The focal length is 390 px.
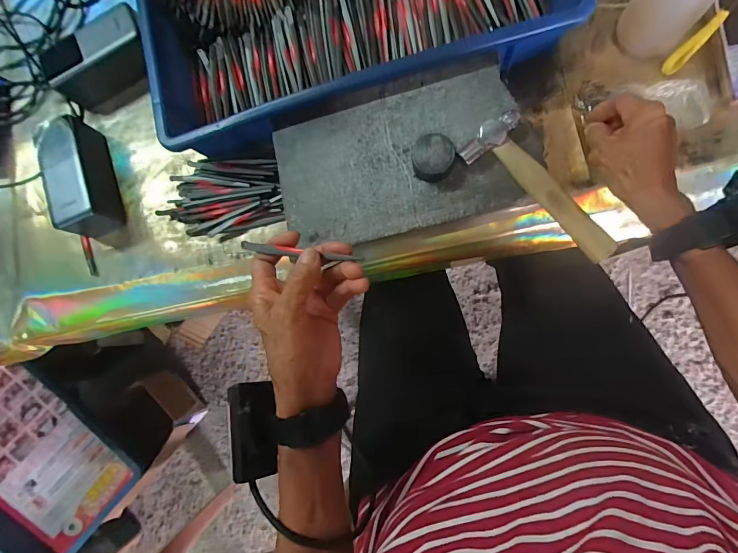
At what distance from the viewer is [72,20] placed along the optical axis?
505 millimetres

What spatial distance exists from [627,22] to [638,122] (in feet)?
0.46

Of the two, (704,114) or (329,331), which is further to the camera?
(704,114)

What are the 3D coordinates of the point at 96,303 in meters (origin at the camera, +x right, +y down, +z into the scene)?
(-0.342, 0.034, 0.485)

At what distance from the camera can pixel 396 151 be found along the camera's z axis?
36.7 cm

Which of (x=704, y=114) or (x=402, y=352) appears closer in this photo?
(x=704, y=114)

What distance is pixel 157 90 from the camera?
0.39 metres

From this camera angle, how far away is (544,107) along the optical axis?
0.40 m

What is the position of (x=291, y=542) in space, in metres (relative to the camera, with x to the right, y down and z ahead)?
(-0.055, 0.190, 0.276)

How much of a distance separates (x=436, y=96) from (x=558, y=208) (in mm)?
154

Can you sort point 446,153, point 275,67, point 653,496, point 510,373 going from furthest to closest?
point 510,373 → point 275,67 → point 446,153 → point 653,496

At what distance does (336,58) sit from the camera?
1.328 feet

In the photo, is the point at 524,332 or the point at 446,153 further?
the point at 524,332

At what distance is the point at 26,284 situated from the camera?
18.96 inches

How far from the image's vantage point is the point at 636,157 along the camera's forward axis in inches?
12.33

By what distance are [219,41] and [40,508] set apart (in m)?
1.02

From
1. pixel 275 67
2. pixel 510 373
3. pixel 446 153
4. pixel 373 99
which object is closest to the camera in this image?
pixel 446 153

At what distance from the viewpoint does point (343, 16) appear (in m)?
0.40

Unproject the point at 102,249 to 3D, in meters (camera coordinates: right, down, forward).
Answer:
(-0.320, -0.032, 0.465)

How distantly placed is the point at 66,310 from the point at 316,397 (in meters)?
0.38

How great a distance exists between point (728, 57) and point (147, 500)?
4.311 ft

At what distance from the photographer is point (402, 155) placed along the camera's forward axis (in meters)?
0.37

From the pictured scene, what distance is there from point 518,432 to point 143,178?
0.50 metres
